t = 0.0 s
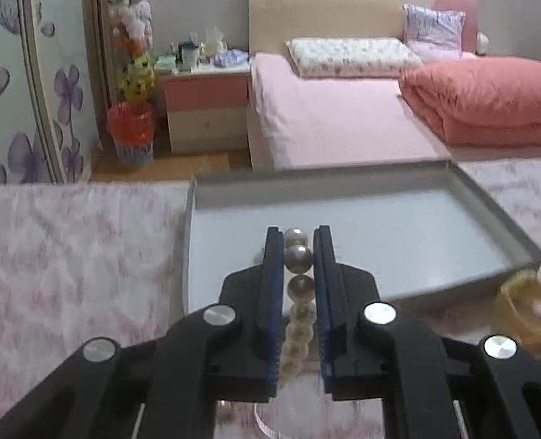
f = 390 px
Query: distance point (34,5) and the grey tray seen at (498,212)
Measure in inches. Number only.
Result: 62.7
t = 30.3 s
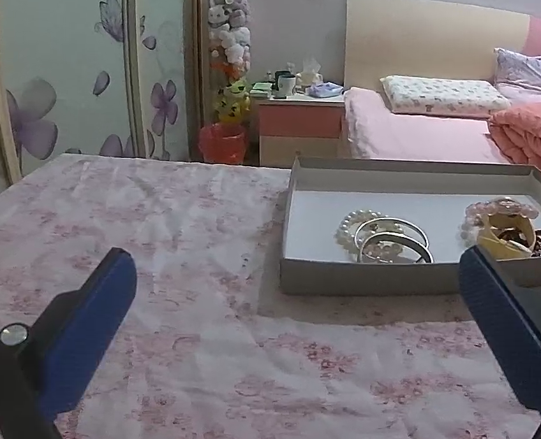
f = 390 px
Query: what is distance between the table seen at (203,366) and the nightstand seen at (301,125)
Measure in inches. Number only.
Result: 73.7
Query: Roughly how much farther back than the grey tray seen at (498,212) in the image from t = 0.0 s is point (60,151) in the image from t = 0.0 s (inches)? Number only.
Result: 45.5
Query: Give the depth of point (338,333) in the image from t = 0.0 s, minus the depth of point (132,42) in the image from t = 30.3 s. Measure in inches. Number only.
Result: -51.7
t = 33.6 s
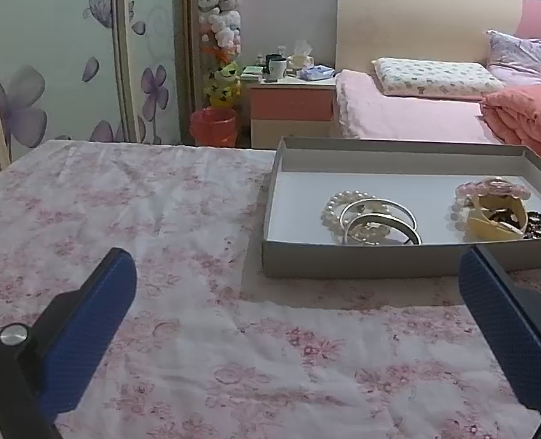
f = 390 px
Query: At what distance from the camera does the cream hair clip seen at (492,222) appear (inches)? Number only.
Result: 12.2
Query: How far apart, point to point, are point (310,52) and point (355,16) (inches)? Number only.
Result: 13.7
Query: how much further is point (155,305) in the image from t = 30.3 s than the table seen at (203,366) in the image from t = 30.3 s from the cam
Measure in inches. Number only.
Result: 1.9
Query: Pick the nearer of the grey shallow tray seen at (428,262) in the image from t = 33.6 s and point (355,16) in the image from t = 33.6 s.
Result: grey shallow tray seen at (428,262) in the image from t = 33.6 s
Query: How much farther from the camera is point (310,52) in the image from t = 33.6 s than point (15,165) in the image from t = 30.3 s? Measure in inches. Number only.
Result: 45.7
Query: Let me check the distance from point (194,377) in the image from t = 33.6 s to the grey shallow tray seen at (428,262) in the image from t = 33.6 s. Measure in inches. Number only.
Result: 7.3
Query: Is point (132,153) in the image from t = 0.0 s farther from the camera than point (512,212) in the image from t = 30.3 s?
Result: yep
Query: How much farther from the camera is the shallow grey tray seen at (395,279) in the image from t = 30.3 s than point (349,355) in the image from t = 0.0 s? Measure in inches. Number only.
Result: 8.5
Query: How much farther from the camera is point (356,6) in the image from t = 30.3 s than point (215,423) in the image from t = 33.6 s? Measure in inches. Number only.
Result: 68.0
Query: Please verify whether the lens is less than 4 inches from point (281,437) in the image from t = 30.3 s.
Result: nope
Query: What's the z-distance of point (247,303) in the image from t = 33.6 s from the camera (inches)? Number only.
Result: 11.0
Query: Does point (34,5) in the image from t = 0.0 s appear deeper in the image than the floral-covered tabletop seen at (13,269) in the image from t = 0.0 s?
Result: yep
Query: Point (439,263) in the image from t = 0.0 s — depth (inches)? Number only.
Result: 14.2
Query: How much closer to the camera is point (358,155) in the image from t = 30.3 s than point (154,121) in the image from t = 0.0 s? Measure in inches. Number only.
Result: 19.3
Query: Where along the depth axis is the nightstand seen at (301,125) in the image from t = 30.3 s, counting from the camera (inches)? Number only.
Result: 79.2
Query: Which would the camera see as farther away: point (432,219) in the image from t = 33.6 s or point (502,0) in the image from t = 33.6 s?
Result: point (502,0) in the image from t = 33.6 s
